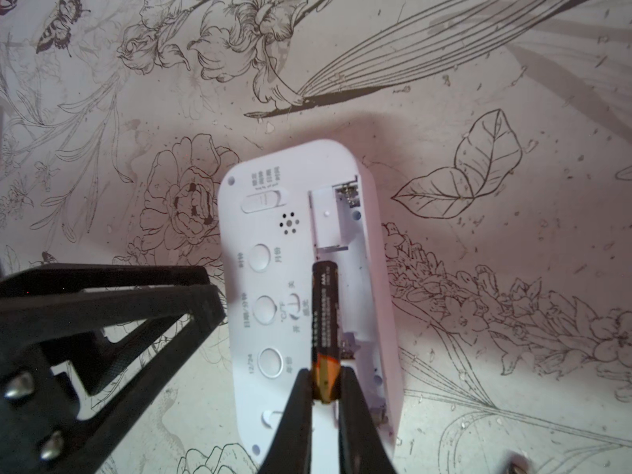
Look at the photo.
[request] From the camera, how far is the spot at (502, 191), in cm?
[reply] 13.0 cm.
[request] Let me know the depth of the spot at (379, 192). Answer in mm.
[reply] 153 mm.
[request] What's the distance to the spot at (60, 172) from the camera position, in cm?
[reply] 27.3 cm.
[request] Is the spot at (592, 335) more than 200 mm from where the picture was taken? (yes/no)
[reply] No.
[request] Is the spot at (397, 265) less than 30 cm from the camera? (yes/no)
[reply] Yes.
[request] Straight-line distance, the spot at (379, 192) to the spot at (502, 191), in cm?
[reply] 6.1 cm.
